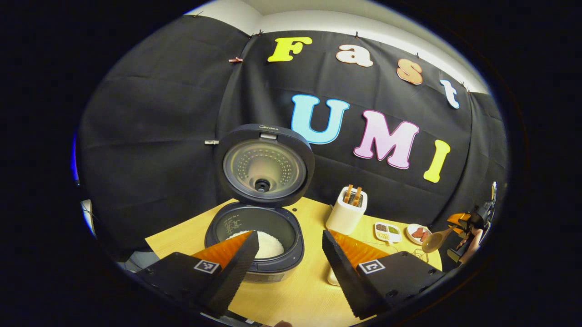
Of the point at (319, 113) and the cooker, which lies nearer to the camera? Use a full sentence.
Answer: Comparing the point at (319, 113) and the cooker, the smaller distance from the camera belongs to the cooker.
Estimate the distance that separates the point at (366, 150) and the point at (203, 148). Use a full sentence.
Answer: The actual distance between the point at (366, 150) and the point at (203, 148) is close to 100.4 centimetres.
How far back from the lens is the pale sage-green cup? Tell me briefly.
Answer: I don't see a pale sage-green cup.
